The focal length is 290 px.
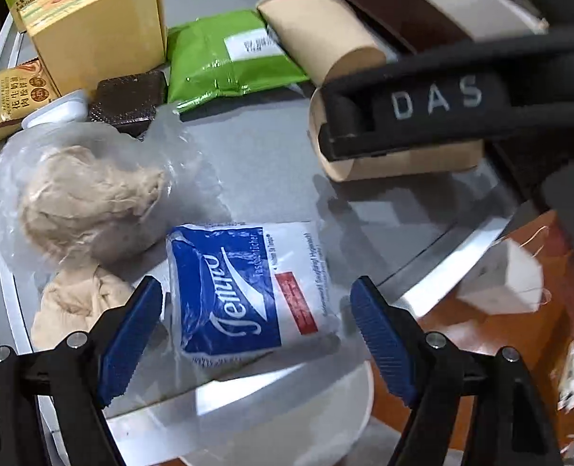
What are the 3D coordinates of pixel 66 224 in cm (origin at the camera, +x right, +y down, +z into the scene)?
(-7.6, -0.1, 8.0)

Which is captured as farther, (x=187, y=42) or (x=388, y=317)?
(x=187, y=42)

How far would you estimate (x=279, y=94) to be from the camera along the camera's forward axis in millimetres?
184

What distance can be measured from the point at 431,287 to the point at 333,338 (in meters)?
0.065

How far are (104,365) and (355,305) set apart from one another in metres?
0.092

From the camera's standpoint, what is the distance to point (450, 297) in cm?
96.0

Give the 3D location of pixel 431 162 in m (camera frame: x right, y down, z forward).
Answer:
(0.076, -0.034, 0.135)

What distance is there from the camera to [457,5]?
0.134 metres

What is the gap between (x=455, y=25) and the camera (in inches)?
5.89

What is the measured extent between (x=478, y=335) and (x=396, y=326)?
1.187 meters

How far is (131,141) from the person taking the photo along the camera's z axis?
0.112 m

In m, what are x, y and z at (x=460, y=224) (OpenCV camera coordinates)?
(0.119, -0.004, 0.175)

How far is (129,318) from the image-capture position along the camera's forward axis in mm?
80

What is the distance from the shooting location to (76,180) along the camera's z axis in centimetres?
8.0

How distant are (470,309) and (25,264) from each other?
1247mm

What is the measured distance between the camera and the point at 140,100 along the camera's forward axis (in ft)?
0.456

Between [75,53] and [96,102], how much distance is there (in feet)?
0.118

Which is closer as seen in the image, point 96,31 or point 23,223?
point 23,223

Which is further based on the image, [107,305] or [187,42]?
[187,42]

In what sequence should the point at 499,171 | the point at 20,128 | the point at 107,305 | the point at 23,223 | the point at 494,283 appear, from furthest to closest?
the point at 494,283 → the point at 499,171 → the point at 20,128 → the point at 107,305 → the point at 23,223

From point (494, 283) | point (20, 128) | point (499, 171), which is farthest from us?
point (494, 283)

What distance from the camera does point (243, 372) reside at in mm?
122

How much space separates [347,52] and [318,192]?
8.7 cm
